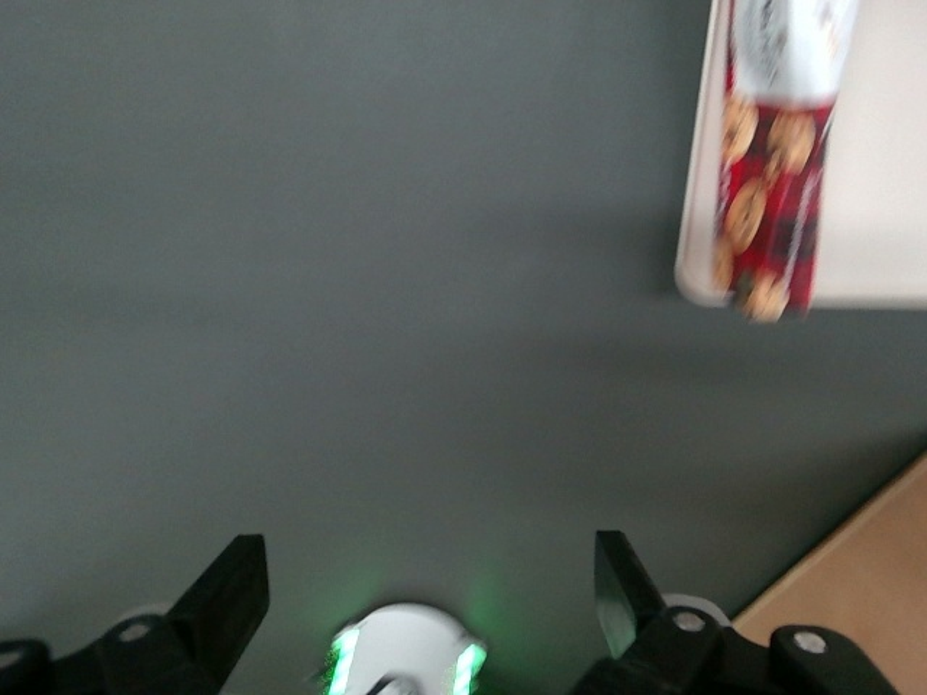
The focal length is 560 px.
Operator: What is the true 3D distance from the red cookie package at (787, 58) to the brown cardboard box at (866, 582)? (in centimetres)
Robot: Best guess: 46.2 cm.
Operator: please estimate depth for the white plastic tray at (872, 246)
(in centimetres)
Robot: It's roughly 44.7 cm from the lens.
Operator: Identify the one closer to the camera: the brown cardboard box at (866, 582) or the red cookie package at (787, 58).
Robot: That would be the red cookie package.
